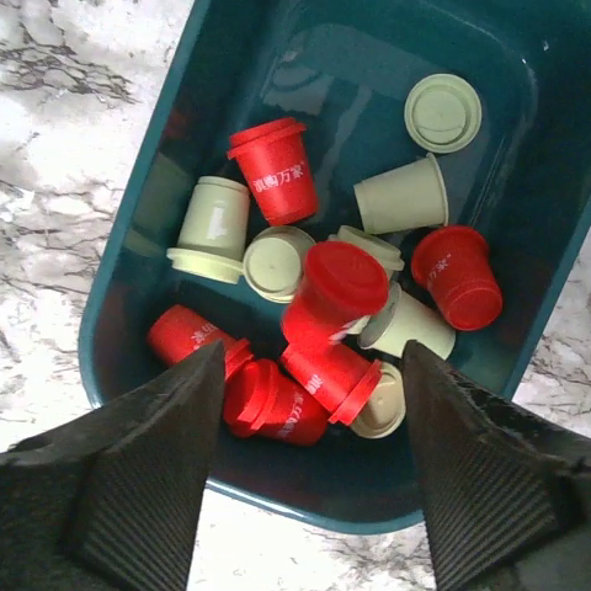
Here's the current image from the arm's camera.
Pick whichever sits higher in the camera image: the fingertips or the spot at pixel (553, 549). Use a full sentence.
The fingertips are higher in the camera image.

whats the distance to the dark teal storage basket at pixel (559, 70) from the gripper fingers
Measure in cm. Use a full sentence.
The dark teal storage basket sits 18.2 centimeters from the gripper's fingertips.

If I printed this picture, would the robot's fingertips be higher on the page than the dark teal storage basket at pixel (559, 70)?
No.

